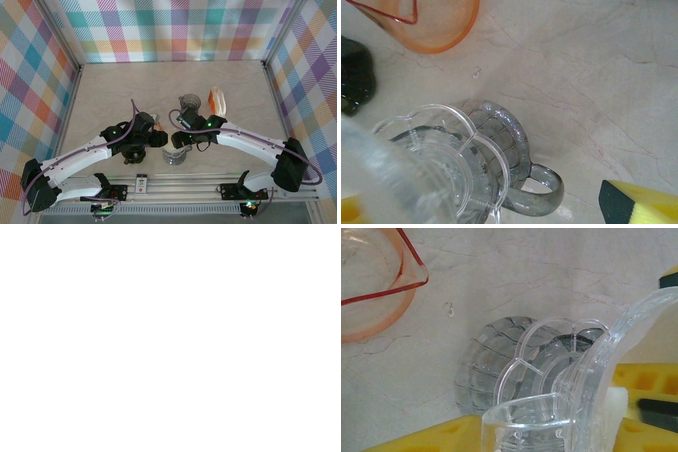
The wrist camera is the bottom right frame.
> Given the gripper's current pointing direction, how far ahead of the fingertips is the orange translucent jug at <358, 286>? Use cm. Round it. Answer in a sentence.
Only counting the approach direction, the orange translucent jug at <358, 286> is forward of the fingertip plane by 12 cm.
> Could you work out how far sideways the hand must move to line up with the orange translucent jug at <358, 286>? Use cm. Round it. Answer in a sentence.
To line the gripper up with the orange translucent jug at <358, 286>, it needs to move 13 cm left.
